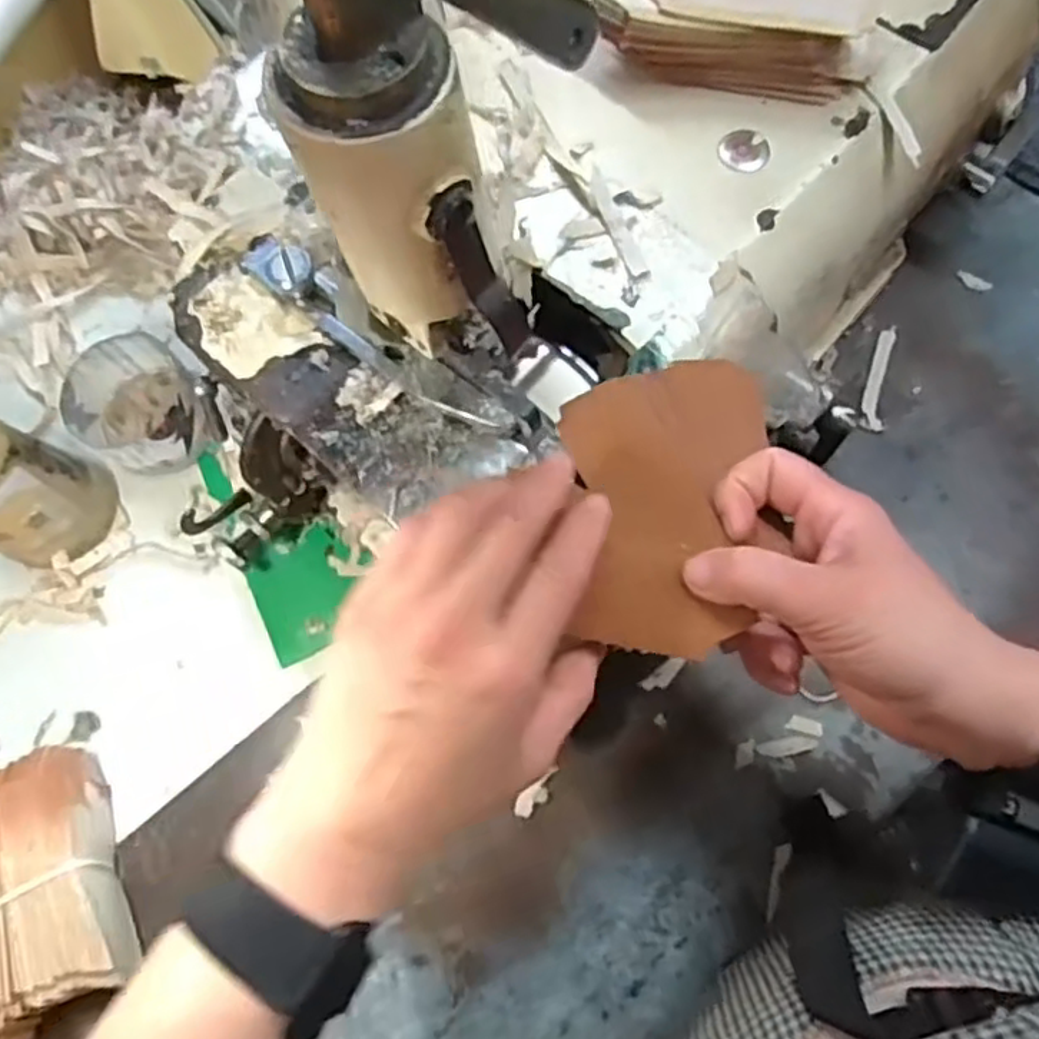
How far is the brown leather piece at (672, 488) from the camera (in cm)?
33.9
